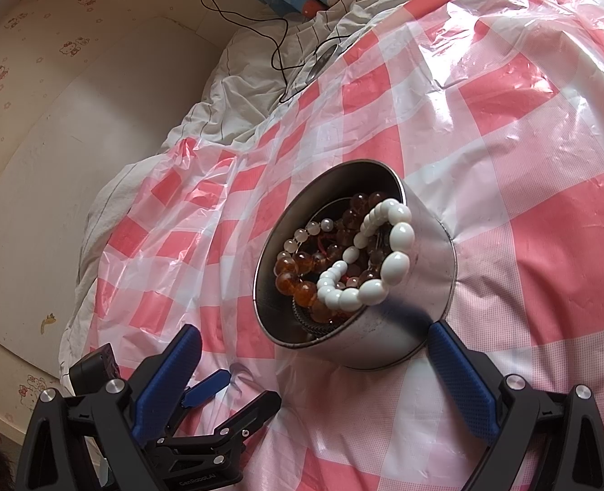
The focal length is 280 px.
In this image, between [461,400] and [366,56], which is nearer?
[461,400]

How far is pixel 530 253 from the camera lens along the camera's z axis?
78mm

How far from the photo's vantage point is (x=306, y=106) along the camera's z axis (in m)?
0.364

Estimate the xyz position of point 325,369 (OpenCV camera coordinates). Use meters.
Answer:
(0.013, 0.068, 0.142)

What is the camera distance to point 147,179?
43.7 cm

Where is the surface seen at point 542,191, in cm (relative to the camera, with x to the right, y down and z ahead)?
(9.6, -2.2, 7.9)

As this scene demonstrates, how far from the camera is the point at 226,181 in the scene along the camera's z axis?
46.7cm

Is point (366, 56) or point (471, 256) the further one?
point (366, 56)

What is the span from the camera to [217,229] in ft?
1.198

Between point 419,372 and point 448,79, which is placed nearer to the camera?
point 419,372

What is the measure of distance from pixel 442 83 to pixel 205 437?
0.954 ft

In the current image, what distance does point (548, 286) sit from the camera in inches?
2.64

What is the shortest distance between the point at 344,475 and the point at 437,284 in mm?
95

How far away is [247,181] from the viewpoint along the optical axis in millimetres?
401

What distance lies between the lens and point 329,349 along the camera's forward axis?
0.308 ft

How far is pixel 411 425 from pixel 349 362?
1.51 inches

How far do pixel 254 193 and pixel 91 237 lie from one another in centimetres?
34.3

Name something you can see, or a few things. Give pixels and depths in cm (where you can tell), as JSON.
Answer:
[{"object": "cream headboard", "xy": [64, 163]}, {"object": "white bead bracelet", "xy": [371, 258]}, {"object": "rumpled white duvet", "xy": [240, 81], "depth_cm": 61.6}, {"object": "pale bead strand", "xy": [308, 233]}, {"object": "round silver tin", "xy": [403, 331], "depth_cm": 9.5}, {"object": "black cable", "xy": [267, 32]}]
